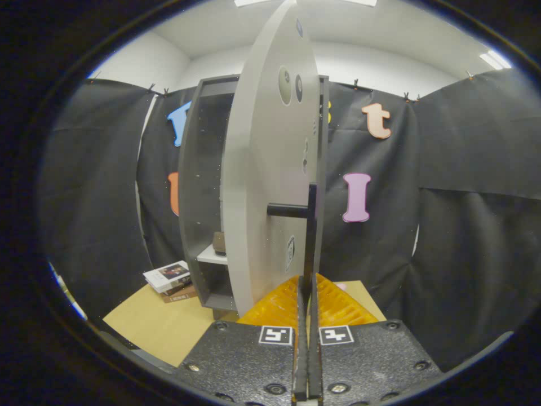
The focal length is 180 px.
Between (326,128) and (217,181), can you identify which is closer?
(326,128)

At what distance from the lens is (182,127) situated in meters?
1.002

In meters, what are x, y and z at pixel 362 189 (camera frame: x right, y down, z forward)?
(0.523, -0.090, 0.943)

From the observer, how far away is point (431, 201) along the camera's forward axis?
2.480 feet

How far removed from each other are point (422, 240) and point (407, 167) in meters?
0.550

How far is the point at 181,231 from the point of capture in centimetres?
49.1

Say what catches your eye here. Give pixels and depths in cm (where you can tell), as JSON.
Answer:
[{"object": "dark bar handle", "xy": [310, 225]}, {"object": "grey shoe cabinet", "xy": [198, 186], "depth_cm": 57.7}, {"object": "tan table", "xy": [163, 324]}, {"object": "pale shelf", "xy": [211, 256], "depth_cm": 54.7}]

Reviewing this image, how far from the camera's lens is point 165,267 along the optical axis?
768 millimetres

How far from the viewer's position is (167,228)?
100.6cm

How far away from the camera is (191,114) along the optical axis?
45.0 cm

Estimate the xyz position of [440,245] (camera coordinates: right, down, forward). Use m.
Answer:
(0.938, 0.278, 0.648)

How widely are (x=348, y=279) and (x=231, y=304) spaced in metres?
0.849

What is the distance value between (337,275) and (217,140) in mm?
1124

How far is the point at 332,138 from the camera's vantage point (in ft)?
3.159

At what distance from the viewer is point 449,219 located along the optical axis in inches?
23.72

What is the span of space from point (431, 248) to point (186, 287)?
54.28 inches

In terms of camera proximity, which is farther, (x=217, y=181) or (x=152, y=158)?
(x=152, y=158)
